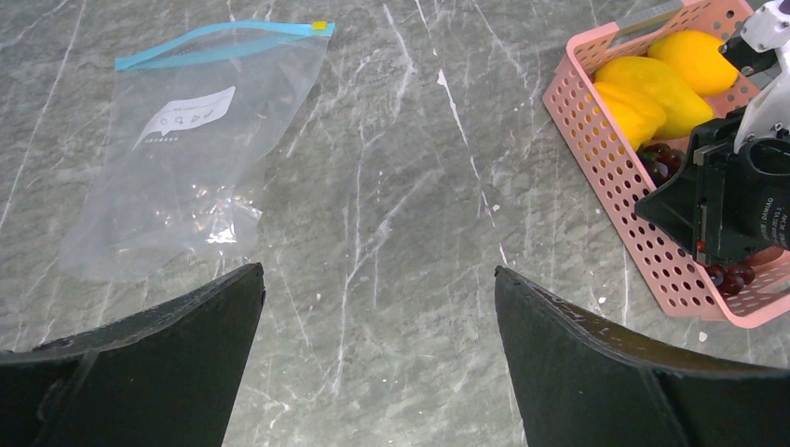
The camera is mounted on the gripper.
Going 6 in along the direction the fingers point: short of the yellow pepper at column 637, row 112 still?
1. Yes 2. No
1

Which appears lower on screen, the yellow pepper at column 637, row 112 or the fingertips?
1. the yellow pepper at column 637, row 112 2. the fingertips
2

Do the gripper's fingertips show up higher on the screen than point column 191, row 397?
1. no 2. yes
2

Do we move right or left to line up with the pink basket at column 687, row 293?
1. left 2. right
2

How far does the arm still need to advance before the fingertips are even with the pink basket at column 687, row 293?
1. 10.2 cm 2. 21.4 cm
1

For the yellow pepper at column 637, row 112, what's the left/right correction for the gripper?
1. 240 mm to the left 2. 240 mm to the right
2

